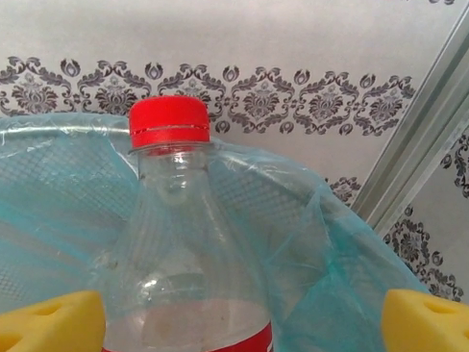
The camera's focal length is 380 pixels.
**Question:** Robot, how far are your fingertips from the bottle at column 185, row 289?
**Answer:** 0.027 meters

